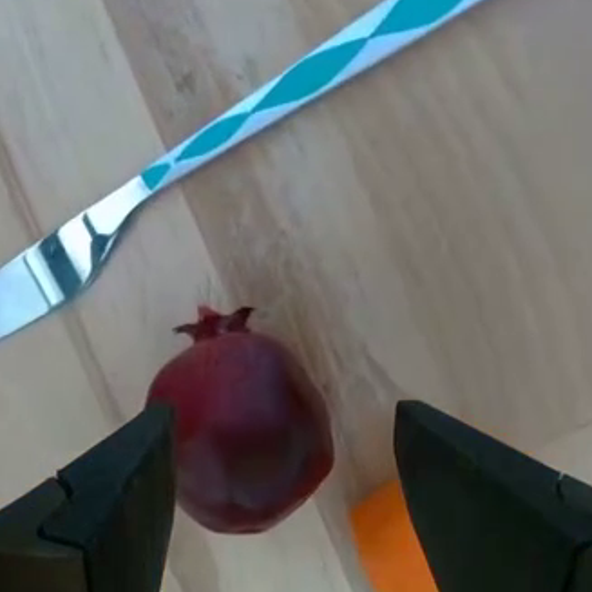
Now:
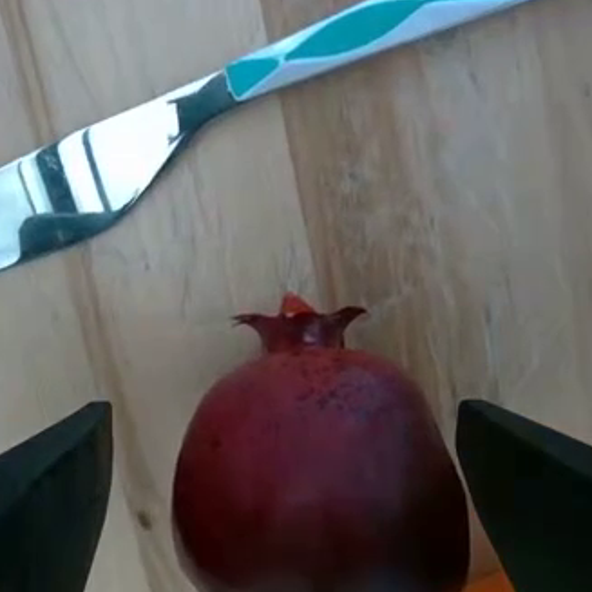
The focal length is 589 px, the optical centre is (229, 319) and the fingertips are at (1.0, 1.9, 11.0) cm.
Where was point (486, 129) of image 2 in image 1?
[316, 177]
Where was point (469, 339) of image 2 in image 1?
[339, 315]
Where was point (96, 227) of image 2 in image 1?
[79, 289]
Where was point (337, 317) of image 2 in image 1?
[238, 315]
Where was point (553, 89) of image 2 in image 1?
[352, 145]
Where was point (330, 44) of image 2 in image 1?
[200, 148]
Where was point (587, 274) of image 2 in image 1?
[404, 257]
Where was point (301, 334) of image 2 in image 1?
[216, 328]
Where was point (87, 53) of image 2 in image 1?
[54, 178]
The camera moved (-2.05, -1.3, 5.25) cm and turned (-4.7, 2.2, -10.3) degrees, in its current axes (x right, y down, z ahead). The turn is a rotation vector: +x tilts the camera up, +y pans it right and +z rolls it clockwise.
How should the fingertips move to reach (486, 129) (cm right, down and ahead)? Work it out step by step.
Match in image 1: (316, 177)
Lens distortion: small
Corrected for the turn = (316, 177) rotated by (4.7, -2.2, 10.3) degrees = (324, 142)
Shift in x = 324 - 486 = -162 px
Pixels from centre = 324 - 229 = 95 px
Depth = (focal length · move right - pixels from centre · move ahead) / shift = (589 · (-2.05) - 95 · 5.25) / (-162) = (-1207.45 - 498.75) / (-162) = -1706.2 / (-162) = 10.5 cm
Right of the camera = (x - centre x) · depth / focal length = (486 - 229) · 10.5 / 589 = 4.6 cm
Down from the camera = (y - centre y) · depth / focal length = (129 - 319) · 10.5 / 589 = -3.4 cm
From the fingertips = (right, down, depth) - fingertips = (4.6, -3.4, 10.5) - (1.0, 1.9, 11.0) = (3.6, -5.3, -0.5) cm
Between the fingers? no
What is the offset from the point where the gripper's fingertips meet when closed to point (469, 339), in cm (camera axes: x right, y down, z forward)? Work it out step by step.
Match in image 1: (339, 315)
Lens distortion: small
Corrected for the turn = (339, 315) rotated by (4.7, -2.2, 10.3) degrees = (319, 285)
Shift in x = 319 - 469 = -150 px
Pixels from centre = 319 - 229 = 90 px
Depth = (focal length · move right - pixels from centre · move ahead) / shift = (589 · (-2.05) - 90 · 5.25) / (-150) = (-1207.45 - 472.5) / (-150) = -1679.95 / (-150) = 11.2 cm
Right of the camera = (x - centre x) · depth / focal length = (469 - 229) · 11.2 / 589 = 4.6 cm
Down from the camera = (y - centre y) · depth / focal length = (339 - 319) · 11.2 / 589 = 0.4 cm
From the fingertips = (right, down, depth) - fingertips = (4.6, 0.4, 11.2) - (1.0, 1.9, 11.0) = (3.6, -1.5, 0.2) cm
Between the fingers? maybe
